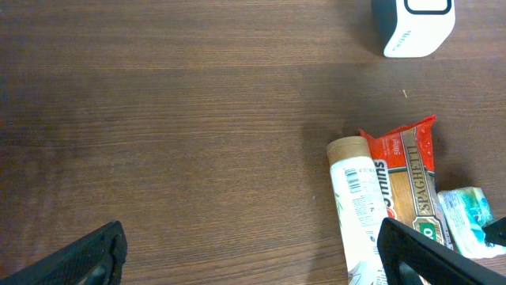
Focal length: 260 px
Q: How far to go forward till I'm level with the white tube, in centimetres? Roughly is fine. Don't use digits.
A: fourteen centimetres
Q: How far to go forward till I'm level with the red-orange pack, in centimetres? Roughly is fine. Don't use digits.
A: nineteen centimetres
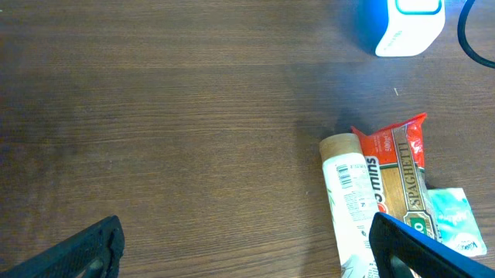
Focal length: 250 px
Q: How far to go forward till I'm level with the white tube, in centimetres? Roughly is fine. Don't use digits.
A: fifteen centimetres
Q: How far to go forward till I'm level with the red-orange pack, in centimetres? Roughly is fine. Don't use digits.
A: nineteen centimetres
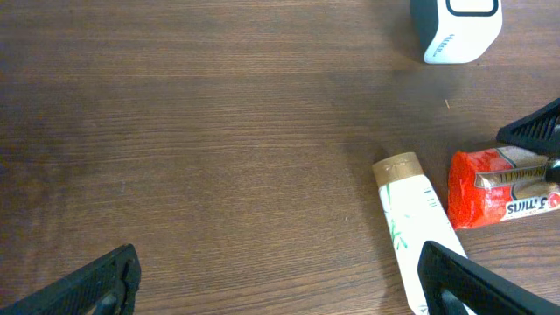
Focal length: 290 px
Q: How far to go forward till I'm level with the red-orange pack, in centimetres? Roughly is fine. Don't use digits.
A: sixteen centimetres
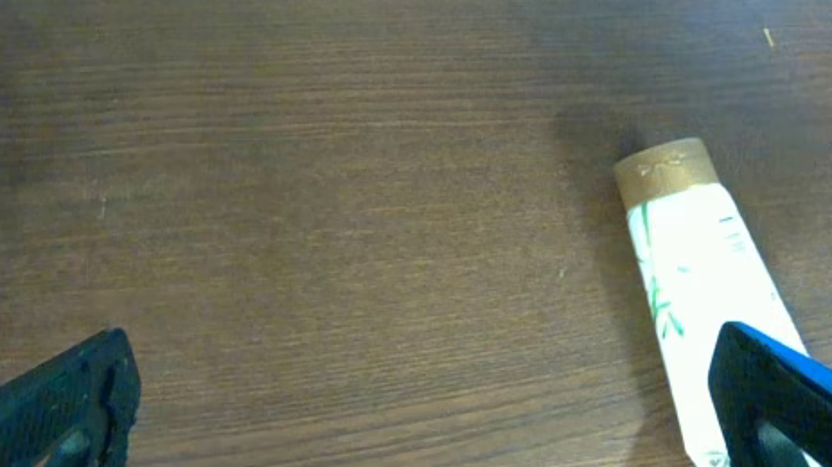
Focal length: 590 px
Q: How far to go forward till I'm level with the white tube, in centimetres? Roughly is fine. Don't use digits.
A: fifteen centimetres
